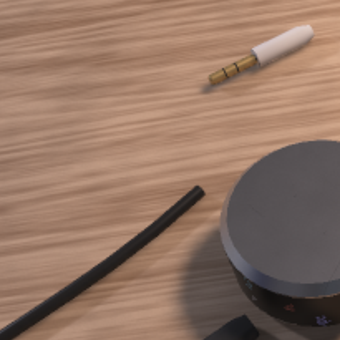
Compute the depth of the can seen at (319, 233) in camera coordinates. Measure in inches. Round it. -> About 11 inches.
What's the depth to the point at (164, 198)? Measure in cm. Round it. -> Somewhere near 37 centimeters.
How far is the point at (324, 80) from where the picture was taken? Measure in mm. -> Depth: 396 millimeters.
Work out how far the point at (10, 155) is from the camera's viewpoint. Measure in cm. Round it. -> Depth: 42 centimeters.
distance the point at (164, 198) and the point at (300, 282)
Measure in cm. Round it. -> ~11 centimeters
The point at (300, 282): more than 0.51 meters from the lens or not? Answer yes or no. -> no
